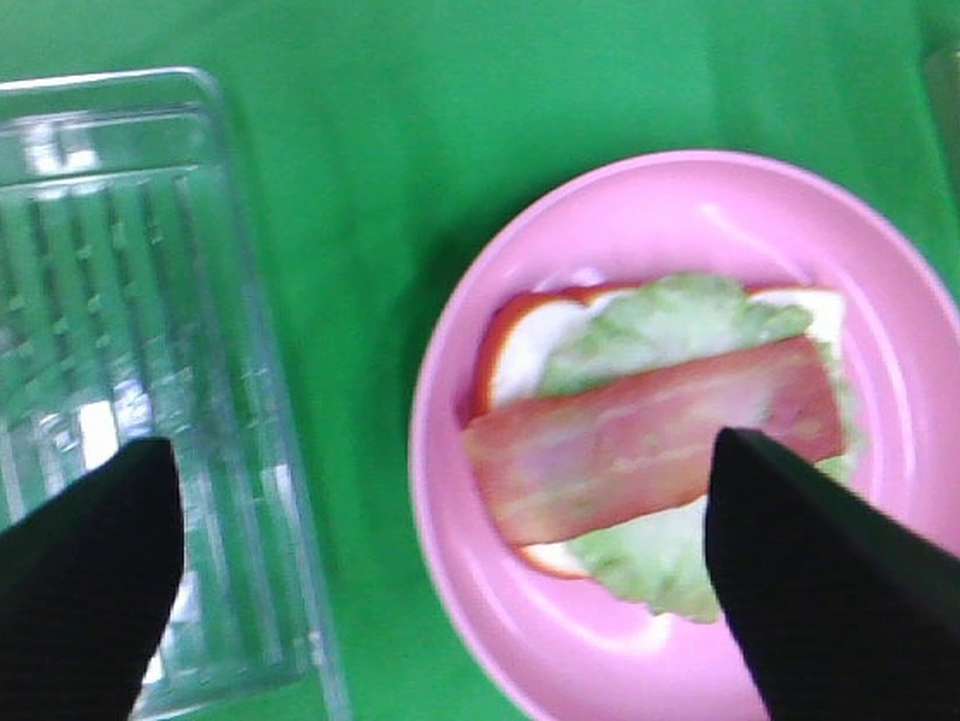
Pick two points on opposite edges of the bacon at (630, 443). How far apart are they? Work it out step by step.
Real size ≈ 12.2 cm
Edge pixels: (478, 490), (828, 382)
Apparent size = √((828 - 478)² + (490 - 382)²) = 366 px
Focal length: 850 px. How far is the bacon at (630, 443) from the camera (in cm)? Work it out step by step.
Distance = focal length · real size / apparent size = 850 · 12.2 / 366 = 28.3 cm
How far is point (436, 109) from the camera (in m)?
0.30
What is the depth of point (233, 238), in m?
0.28
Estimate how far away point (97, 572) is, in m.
0.09
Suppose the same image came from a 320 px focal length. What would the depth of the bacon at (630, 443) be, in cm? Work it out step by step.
Distance = focal length · real size / apparent size = 320 · 12.2 / 366 = 10.7 cm
